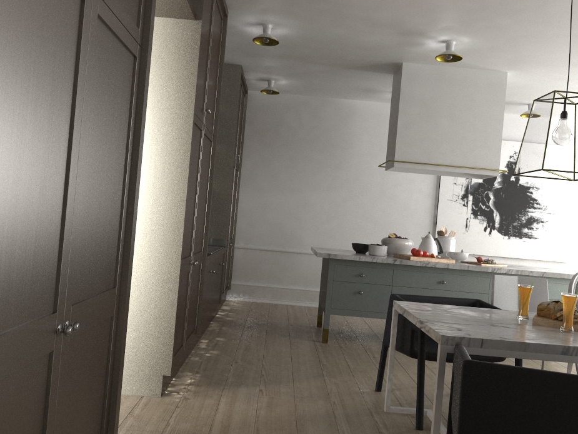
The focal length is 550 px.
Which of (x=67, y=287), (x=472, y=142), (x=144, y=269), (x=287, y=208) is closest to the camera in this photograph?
(x=67, y=287)

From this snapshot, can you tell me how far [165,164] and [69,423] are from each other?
1570mm

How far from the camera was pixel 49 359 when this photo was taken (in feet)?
4.31

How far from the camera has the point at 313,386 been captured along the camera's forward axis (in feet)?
10.6

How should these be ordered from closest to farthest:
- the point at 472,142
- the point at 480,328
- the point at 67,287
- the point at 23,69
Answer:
the point at 23,69 < the point at 67,287 < the point at 480,328 < the point at 472,142

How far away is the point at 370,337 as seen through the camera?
15.8ft

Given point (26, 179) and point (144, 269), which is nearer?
point (26, 179)

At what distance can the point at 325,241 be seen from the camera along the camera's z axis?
6.29m

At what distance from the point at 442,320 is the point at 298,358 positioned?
1.66 m

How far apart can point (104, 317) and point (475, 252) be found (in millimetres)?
5301

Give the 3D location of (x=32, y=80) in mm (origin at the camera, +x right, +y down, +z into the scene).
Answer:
(-513, -273, 1108)

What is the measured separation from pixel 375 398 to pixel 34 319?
7.57ft

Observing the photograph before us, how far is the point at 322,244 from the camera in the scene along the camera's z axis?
6.29m

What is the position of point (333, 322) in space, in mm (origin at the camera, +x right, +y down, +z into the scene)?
(435, 1024, 5359)

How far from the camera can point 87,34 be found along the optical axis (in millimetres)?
1354

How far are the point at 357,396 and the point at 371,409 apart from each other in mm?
209

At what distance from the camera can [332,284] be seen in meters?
4.42

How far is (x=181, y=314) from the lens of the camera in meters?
3.19

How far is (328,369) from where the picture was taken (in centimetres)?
363

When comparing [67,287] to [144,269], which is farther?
[144,269]

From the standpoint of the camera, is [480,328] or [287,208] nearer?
[480,328]

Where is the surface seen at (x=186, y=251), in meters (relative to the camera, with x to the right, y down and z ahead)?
(-0.59, 0.20, 3.17)

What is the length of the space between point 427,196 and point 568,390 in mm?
4854
